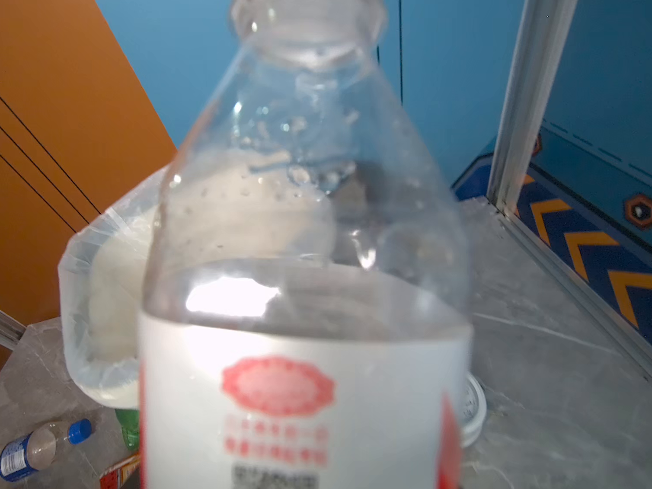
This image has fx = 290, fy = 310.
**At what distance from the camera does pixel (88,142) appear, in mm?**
about 439 millimetres

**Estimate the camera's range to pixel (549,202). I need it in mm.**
about 572 millimetres

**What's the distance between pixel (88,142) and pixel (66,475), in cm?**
about 50.4 centimetres

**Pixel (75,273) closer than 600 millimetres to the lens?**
yes

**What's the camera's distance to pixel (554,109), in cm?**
about 50.9 centimetres

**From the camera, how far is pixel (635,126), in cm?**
about 41.0 centimetres

